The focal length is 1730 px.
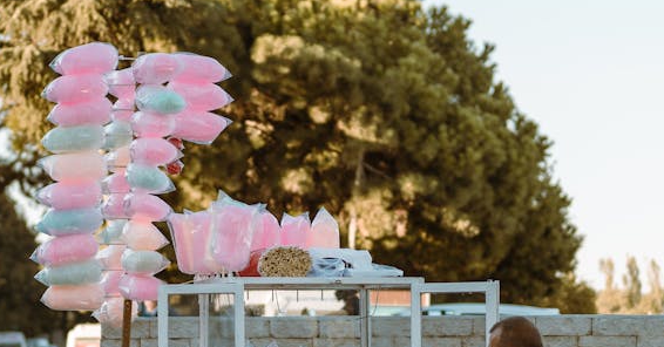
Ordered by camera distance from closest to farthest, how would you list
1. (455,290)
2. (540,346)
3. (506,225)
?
(540,346), (455,290), (506,225)

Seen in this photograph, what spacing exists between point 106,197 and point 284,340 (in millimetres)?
1860

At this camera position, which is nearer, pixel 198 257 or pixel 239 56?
pixel 198 257

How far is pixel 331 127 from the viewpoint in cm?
3304

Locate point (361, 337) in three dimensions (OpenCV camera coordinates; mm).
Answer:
(166, 908, 9602)

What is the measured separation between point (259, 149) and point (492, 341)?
25.7 metres

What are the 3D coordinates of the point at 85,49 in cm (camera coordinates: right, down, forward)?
(-119, -60, 832)

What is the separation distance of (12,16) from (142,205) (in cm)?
2047

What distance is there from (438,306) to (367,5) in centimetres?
1856

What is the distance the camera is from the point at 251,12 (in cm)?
3384

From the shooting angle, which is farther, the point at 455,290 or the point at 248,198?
the point at 248,198

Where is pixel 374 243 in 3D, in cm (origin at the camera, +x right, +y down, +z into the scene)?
(83, 135, 3357)

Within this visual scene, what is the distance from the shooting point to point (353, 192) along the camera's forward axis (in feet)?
108

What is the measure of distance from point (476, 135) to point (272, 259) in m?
27.8

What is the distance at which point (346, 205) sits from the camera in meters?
33.2

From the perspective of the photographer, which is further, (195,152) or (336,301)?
(195,152)

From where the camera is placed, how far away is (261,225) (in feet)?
26.8

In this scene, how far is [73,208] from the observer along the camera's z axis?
844 centimetres

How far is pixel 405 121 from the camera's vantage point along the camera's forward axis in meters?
34.2

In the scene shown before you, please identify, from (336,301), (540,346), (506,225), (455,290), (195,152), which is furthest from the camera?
(506,225)

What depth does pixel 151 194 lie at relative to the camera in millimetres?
8427

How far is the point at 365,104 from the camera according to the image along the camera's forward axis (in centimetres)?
3294

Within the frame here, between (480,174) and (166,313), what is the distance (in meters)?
27.7
